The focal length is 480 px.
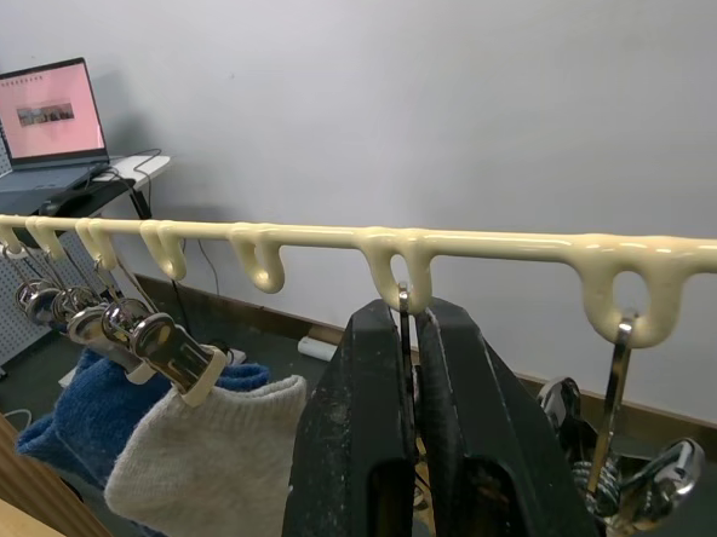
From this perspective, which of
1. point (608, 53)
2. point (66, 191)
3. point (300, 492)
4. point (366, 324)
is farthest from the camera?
point (66, 191)

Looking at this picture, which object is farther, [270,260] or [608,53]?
[608,53]

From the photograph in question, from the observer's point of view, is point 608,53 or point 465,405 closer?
point 465,405

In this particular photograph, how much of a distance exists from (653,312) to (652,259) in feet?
0.035

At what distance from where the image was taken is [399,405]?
6.7 cm

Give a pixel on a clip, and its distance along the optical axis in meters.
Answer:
[402,301], 0.096 meters

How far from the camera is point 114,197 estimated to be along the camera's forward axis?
3.092 feet

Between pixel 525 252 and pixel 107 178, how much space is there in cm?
110.2

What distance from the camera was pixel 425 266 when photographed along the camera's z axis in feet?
0.307

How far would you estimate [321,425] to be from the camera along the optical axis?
6.7cm

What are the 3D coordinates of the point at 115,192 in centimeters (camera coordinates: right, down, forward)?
(-48.6, -15.2, 95.0)

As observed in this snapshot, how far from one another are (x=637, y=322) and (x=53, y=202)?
103.8 centimetres

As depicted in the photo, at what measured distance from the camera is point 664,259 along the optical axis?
7.5cm

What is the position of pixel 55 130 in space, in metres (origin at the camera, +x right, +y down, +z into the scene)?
(-0.705, -0.323, 1.098)

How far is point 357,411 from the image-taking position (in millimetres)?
66

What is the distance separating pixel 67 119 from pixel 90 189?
24.7 cm

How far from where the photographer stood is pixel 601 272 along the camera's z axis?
0.081m

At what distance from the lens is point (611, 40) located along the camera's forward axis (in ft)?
2.075

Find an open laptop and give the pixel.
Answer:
(52,119)
